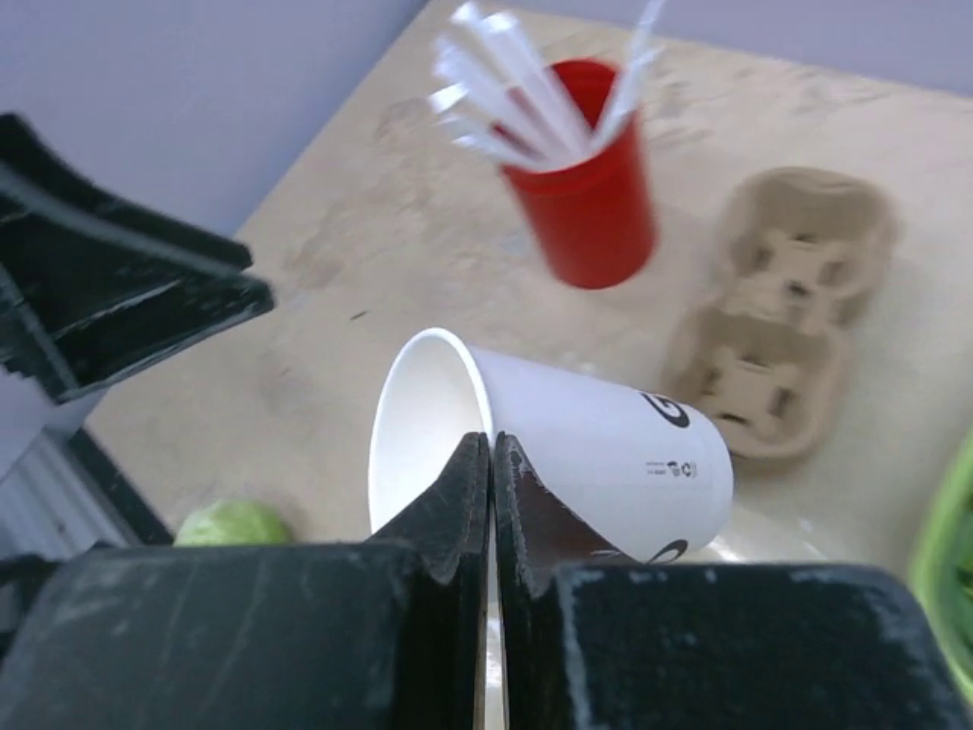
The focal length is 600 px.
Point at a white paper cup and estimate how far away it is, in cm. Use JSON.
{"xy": [636, 463], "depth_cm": 19.0}
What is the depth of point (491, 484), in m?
0.12
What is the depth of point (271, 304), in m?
0.26
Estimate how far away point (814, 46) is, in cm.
53.2
